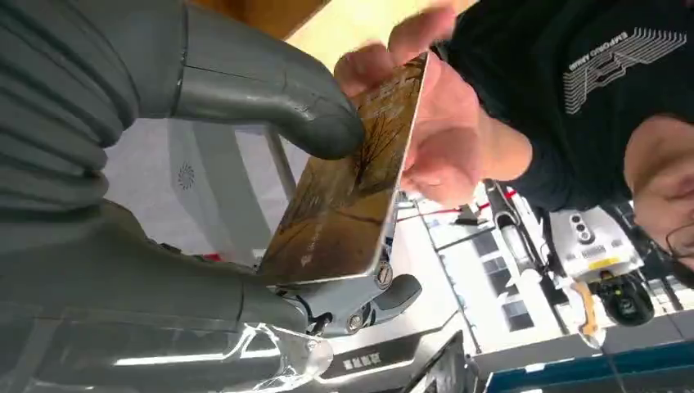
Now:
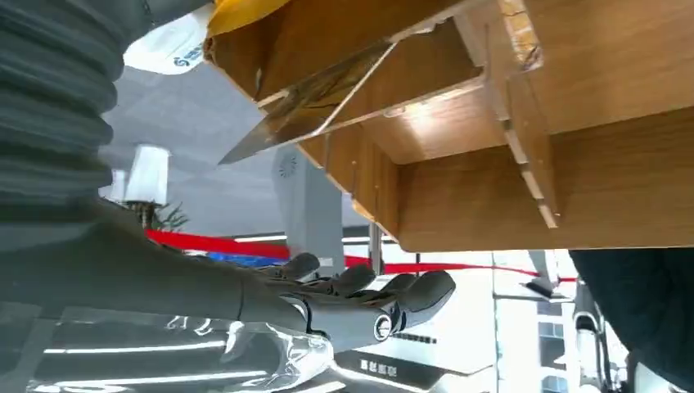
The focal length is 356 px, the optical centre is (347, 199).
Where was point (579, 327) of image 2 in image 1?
[501, 226]
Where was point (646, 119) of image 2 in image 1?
out of view
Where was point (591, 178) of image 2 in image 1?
out of view
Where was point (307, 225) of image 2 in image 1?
[227, 224]
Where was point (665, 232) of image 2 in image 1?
out of view
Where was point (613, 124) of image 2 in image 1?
out of view
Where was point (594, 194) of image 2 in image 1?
out of view
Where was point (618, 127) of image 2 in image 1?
out of view
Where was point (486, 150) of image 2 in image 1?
out of view
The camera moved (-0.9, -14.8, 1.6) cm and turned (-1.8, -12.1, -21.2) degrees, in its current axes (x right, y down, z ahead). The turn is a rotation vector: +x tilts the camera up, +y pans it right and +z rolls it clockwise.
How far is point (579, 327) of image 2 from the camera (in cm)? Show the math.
Same point in image 1: (501, 226)
Lens distortion: small
Corrected for the turn = (501, 226) rotated by (1.8, 12.1, 21.2) degrees = (576, 292)
Disparity in y = 292 - 327 = -35 px
Pixels from centre = 292 - 199 = 93 px
Depth = (focal length · move down - pixels from centre · move ahead) / disparity = (356 · (-14.8) - 93 · 1.6) / (-35) = (-5268.8 - 148.8) / (-35) = -5417.6 / (-35) = 154.8 cm
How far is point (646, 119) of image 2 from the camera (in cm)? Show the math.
Same point in image 1: out of view, so can't triangulate
Estimated depth ≈ 17.0 cm
